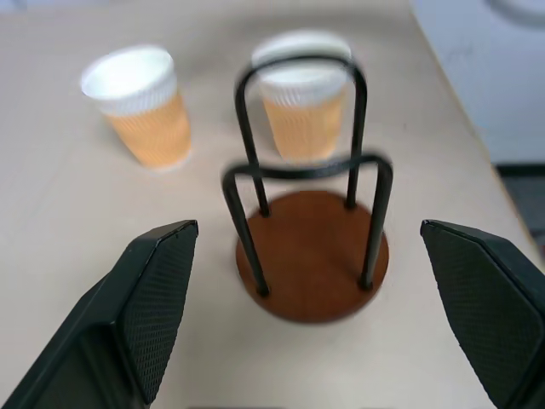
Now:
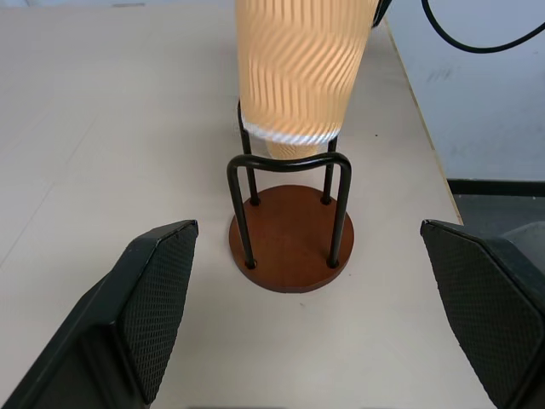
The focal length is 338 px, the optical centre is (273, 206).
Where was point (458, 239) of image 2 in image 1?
on the gripper
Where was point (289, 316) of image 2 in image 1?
[314, 355]
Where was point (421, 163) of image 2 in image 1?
[462, 154]
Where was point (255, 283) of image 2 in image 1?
[270, 313]
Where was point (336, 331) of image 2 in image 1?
[374, 373]
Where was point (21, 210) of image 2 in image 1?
[5, 232]
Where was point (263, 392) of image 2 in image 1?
out of view
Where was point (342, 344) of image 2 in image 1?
[383, 391]
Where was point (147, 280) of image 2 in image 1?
on the gripper
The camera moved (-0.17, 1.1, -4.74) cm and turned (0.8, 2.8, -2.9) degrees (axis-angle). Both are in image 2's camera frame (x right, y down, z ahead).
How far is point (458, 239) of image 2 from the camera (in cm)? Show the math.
In image 1: it moves with the camera, so can't triangulate
Depth ≈ 8.4 cm
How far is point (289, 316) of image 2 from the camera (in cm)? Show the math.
In image 1: (314, 355)
Lens distortion: small
Corrected for the turn = (314, 355) rotated by (-0.8, -2.8, 2.9) degrees = (290, 362)
Disparity in y = 362 - 316 = 46 px
Pixels from centre = 362 - 206 = 156 px
Depth = (focal length × move down - pixels from centre × move ahead) / disparity = (338 × 1.1 - 156 × (-4.74)) / 46 = (371.8 - (-739.44)) / 46 = 1111.24 / 46 = 24.2 cm
